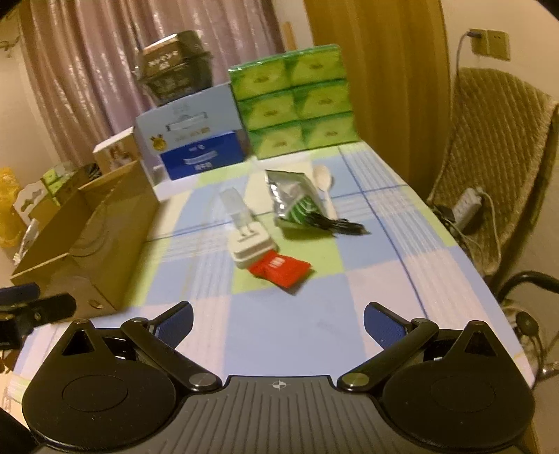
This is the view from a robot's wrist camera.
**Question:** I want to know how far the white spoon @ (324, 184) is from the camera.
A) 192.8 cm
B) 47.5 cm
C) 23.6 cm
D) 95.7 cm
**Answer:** B

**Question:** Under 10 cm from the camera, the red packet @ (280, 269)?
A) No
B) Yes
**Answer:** A

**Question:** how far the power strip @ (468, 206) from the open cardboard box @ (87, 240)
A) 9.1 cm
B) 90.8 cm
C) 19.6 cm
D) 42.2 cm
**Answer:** B

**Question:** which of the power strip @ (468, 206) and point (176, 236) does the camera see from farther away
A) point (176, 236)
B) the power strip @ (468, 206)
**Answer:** B

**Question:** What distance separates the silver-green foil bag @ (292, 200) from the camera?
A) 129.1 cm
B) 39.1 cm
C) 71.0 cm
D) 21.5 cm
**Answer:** B

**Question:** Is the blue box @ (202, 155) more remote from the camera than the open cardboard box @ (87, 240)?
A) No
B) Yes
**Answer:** B

